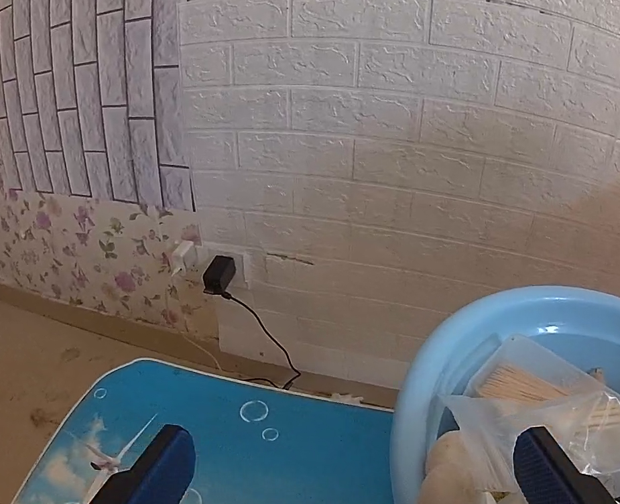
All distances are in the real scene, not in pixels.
Point (37, 334) and point (553, 328) are 138.0 cm apart.
Point (431, 302) lies at roughly 71.1 cm from the camera.
Point (116, 15) appears at a camera distance of 60.1 cm.
From the viewpoint of this photo, point (37, 334) is 110.6 cm away.
The estimated depth of point (94, 220) from the camera is 87.5 cm.
Point (116, 15) and point (116, 396) sit about 66.5 cm from each other.
Seen from the camera, of point (347, 222) and point (553, 328) the further one is point (347, 222).
